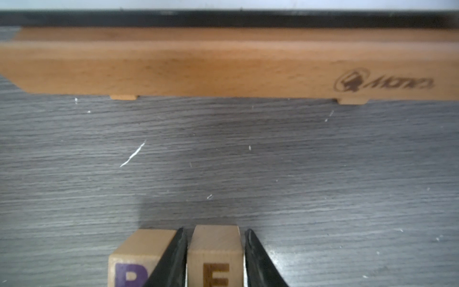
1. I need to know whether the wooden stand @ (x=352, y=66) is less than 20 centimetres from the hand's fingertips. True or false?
True.
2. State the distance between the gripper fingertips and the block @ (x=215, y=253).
1.5 centimetres.
